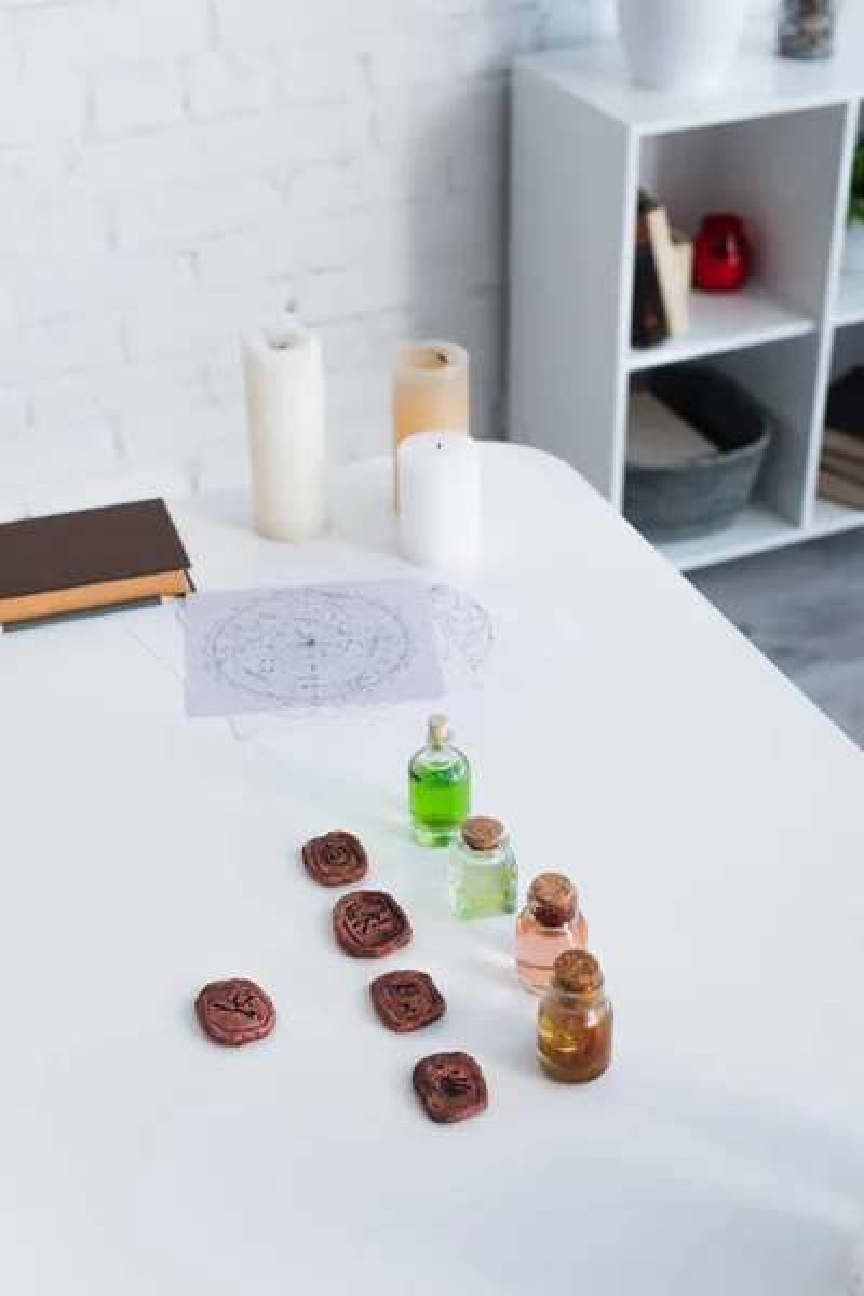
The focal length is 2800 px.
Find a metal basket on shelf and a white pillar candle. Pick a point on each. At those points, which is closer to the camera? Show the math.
Metal basket on shelf: pixel (709, 474), depth ≈ 344.0 cm
White pillar candle: pixel (286, 428), depth ≈ 255.2 cm
Depths: 255.2 < 344.0
Closer: white pillar candle
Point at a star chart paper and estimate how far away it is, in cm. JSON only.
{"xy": [309, 649], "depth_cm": 245.5}
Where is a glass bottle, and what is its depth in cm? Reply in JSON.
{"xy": [439, 787], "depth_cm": 223.5}
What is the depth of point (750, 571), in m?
3.649
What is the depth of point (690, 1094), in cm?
205.3
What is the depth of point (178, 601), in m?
2.522
